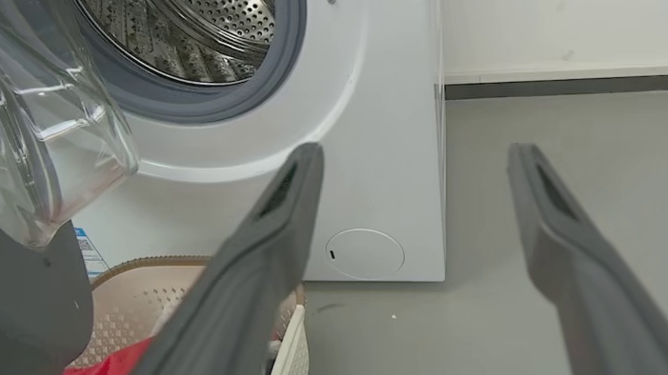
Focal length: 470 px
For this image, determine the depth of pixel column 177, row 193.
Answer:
That's 677 millimetres.
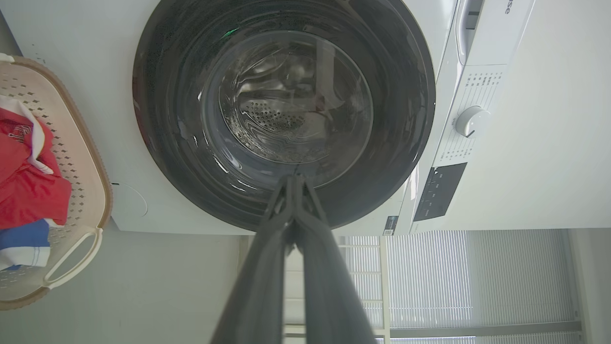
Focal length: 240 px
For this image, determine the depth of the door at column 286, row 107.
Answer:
That's 466 millimetres.
